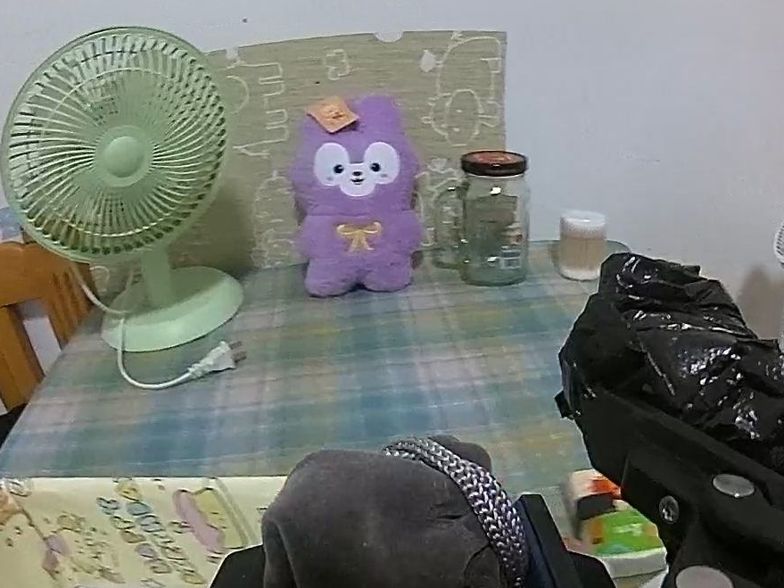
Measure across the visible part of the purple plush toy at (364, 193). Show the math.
True size ~ 12.7 cm
Endpoints: (298, 199), (413, 190)
Apparent size = sqrt((413 - 298)**2 + (199 - 190)**2) = 115 px
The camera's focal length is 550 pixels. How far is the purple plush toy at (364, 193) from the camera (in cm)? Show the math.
Depth = focal length * true size / apparent size = 550 * 12.7 / 115 = 60.7 cm
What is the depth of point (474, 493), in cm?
9.3
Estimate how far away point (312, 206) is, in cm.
57.1
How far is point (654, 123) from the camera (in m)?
0.639
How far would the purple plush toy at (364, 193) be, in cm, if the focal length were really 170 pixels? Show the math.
Depth = focal length * true size / apparent size = 170 * 12.7 / 115 = 18.8 cm
